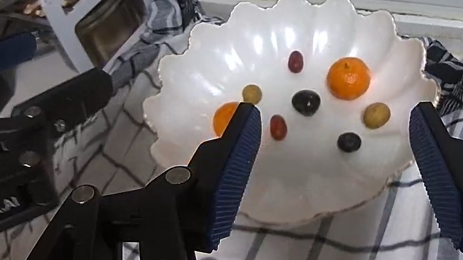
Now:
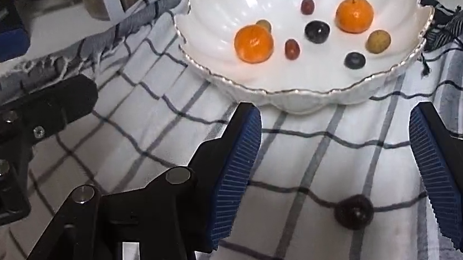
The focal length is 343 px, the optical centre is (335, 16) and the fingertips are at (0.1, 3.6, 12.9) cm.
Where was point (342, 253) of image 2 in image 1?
out of view
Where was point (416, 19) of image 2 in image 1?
[419, 91]
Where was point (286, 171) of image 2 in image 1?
out of view
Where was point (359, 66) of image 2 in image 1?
[354, 149]
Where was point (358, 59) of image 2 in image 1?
[352, 141]
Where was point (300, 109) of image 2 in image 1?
[289, 209]
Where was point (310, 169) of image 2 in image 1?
out of view
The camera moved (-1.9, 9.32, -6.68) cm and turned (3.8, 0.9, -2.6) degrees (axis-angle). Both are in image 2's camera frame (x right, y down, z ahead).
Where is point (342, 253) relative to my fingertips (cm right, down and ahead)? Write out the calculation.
In image 1: out of view, so can't triangulate
Depth ≈ 20.4 cm
Right of the camera ≈ 0.6 cm
Down from the camera ≈ 17.1 cm
From the fingertips = (right, down, depth) - fingertips = (0.6, 17.1, 20.4) - (0.1, 3.6, 12.9) = (0.5, 13.5, 7.5) cm
Would closing now pinch that exact spot? no
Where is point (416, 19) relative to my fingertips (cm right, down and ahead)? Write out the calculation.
In image 1: (419, 91)
Lens distortion: small
Without the rotation = (419, 91) rotated by (-3.8, -0.9, 2.6) degrees = (411, 119)
Shift in y = 119 - 19 = 100 px
Pixels from centre = 119 - 16 = 103 px
Depth = (focal length × move down - pixels from centre × move ahead) / shift = (343 × 9.32 - 103 × (-6.68)) / 100 = (3196.76 - (-688.04)) / 100 = 3884.8 / 100 = 38.8 cm
Right of the camera ≈ 9.4 cm
Down from the camera ≈ 0.3 cm
From the fingertips = (right, down, depth) - fingertips = (9.4, 0.3, 38.8) - (0.1, 3.6, 12.9) = (9.3, -3.3, 25.9) cm
Would closing now pinch that exact spot? no
